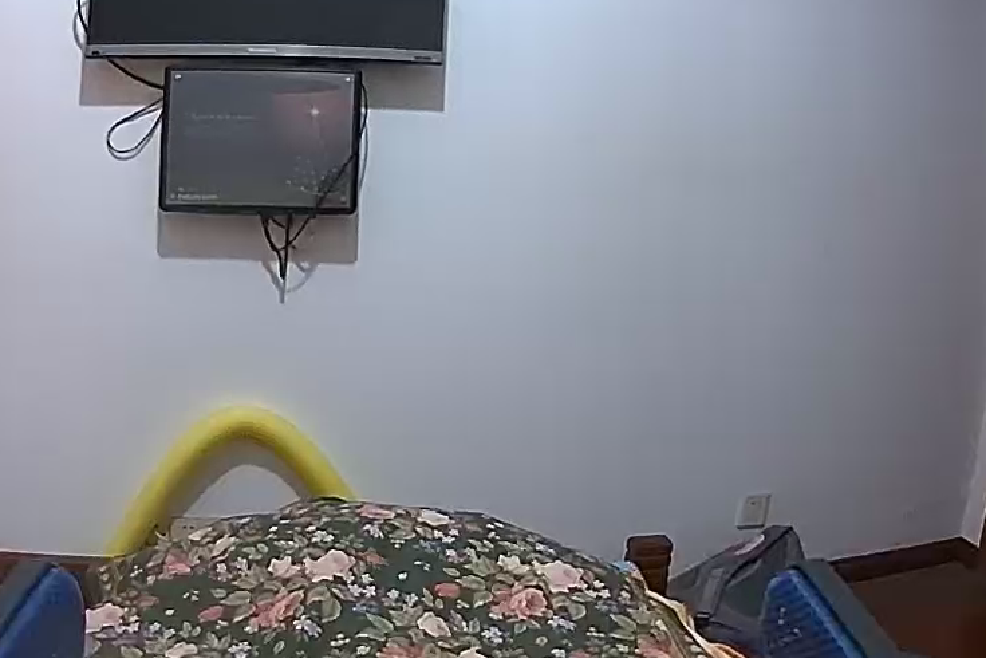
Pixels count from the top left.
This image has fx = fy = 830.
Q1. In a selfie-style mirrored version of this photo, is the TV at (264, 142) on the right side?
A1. Yes

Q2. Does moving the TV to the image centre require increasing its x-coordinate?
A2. Yes

